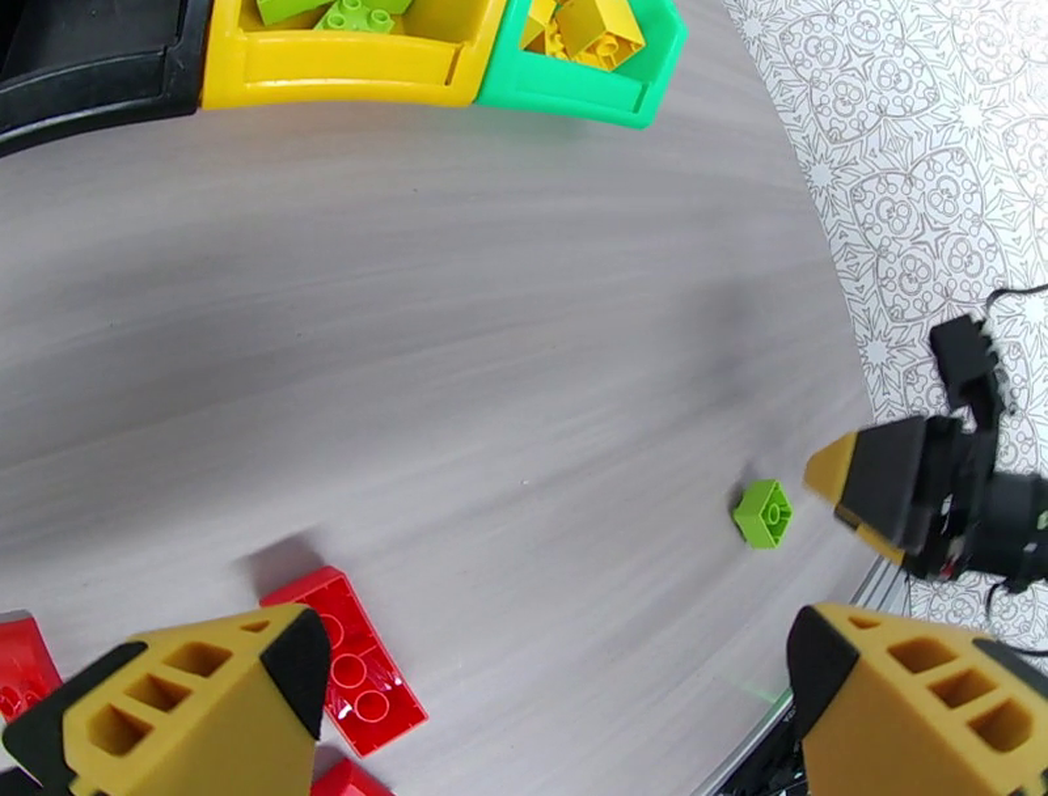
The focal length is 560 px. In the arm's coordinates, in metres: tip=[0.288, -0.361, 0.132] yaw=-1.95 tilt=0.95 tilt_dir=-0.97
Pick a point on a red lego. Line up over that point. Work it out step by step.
Red lego: at (372, 706)
Spot straight below the gripper: (362, 596)
Offset right in the image ≈ 0.003 m
Offset up in the image ≈ -0.041 m
Image right, in the arm's axes = (cos(yaw), sin(yaw)) = (cos(-1.95), sin(-1.95)) = (-0.370, -0.929)
Image up, in the arm's axes = (-sin(yaw), cos(yaw)) = (0.929, -0.370)
Move = offset right · image right + offset up · image up = 0.003 · (-0.370, -0.929) + (-0.041) · (0.929, -0.370) = (-0.039, 0.012) m
Goal = tip + move = (0.288, -0.361) + (-0.039, 0.012) = (0.249, -0.349) m
Distance to move = √((-0.039)² + 0.012²) = 0.041 m
Lined up before the move (within 0.02 m)? 0.041 ≥ 0.02, so no
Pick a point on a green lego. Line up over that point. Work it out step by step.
Green lego: at (761, 515)
Spot straight below the gripper: (362, 596)
Offset right in the image ≈ 0.252 m
Offset up in the image ≈ 0.030 m
Image right, in the arm's axes = (cos(yaw), sin(yaw)) = (cos(-1.95), sin(-1.95)) = (-0.370, -0.929)
Image up, in the arm's axes = (-sin(yaw), cos(yaw)) = (0.929, -0.370)
Move = offset right · image right + offset up · image up = 0.252 · (-0.370, -0.929) + 0.030 · (0.929, -0.370) = (-0.065, -0.245) m
Goal = tip + move = (0.288, -0.361) + (-0.065, -0.245) = (0.223, -0.606) m
Distance to move = √((-0.065)² + (-0.245)²) = 0.253 m
Lined up before the move (within 0.02 m)? 0.253 ≥ 0.02, so no
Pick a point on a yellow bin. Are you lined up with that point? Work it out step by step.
Yellow bin: at (431, 62)
Spot straight below the gripper: (362, 596)
Offset right in the image ≈ -0.005 m, after correcting for the viewing angle (in raw pixels, the point is right of the landing spot)
Offset up in the image ≈ 0.201 m
Image right, in the arm's axes = (cos(yaw), sin(yaw)) = (cos(-1.95), sin(-1.95)) = (-0.370, -0.929)
Image up, in the arm's axes = (-sin(yaw), cos(yaw)) = (0.929, -0.370)
Move = offset right · image right + offset up · image up = -0.005 · (-0.370, -0.929) + 0.201 · (0.929, -0.370) = (0.189, -0.070) m
Goal = tip + move = (0.288, -0.361) + (0.189, -0.070) = (0.477, -0.431) m
Distance to move = √(0.189² + (-0.070)²) = 0.202 m
Lined up (within 0.02 m)? 0.202 ≥ 0.02, so no
